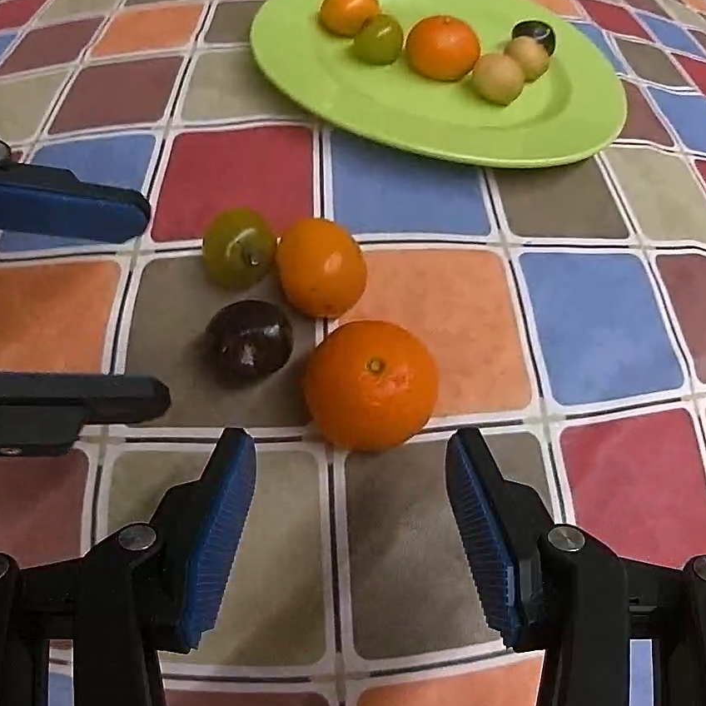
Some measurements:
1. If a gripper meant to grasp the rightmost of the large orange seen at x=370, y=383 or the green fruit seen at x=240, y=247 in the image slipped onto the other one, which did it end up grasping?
the green fruit
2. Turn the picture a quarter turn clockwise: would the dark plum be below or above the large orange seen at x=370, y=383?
above
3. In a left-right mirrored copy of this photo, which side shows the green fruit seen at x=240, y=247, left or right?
right
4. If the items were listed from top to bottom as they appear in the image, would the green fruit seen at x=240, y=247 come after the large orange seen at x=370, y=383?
no
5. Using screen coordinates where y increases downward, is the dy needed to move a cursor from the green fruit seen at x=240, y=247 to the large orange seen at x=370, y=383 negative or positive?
positive
